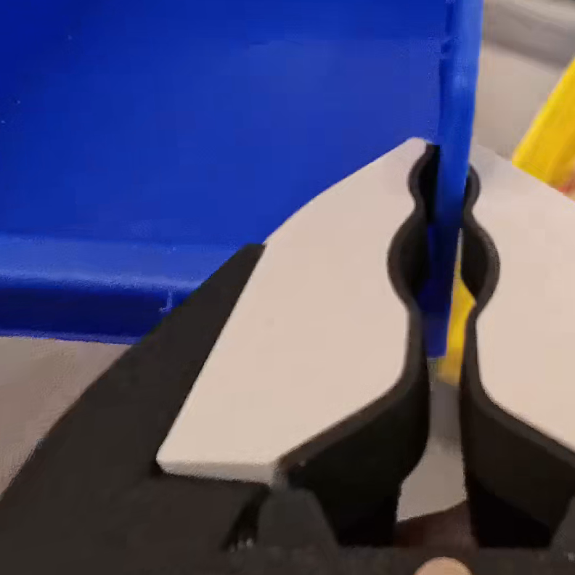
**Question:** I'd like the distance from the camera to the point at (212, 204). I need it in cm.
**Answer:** Close to 22.4 centimeters.

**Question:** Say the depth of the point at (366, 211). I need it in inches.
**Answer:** It's about 4.0 inches away.

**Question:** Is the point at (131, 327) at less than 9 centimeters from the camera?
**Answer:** no

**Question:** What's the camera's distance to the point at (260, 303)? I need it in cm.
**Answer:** Estimated at 8.9 centimeters.

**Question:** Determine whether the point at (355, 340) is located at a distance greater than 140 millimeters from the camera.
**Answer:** no

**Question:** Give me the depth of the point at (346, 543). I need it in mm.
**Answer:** Its depth is about 251 millimeters.

